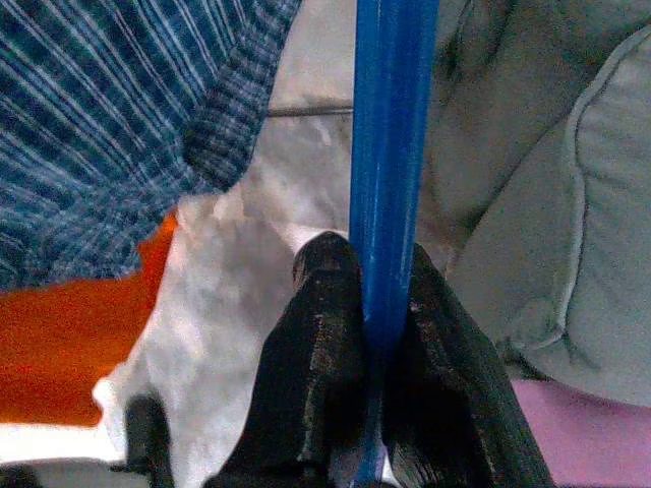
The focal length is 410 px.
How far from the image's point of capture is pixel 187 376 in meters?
0.69

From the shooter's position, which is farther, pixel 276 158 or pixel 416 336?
pixel 276 158

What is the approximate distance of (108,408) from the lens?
2.284ft

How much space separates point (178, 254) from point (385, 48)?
0.75 m

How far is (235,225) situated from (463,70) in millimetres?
452

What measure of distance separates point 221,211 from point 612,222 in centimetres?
62.8

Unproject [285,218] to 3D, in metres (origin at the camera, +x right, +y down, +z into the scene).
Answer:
(-0.070, -0.039, 0.750)

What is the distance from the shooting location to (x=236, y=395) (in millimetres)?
676

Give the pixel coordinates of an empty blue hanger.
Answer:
[392,154]

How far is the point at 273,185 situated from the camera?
76.9 centimetres

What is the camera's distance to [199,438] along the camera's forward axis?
66.9cm

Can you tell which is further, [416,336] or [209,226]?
[209,226]

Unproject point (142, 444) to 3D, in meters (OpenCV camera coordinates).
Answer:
(-0.289, 0.328, 0.658)

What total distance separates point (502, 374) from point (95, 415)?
797mm

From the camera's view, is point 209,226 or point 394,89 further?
point 209,226

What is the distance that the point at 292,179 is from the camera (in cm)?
76.8

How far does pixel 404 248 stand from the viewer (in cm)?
6.2

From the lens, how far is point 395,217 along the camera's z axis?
0.06m
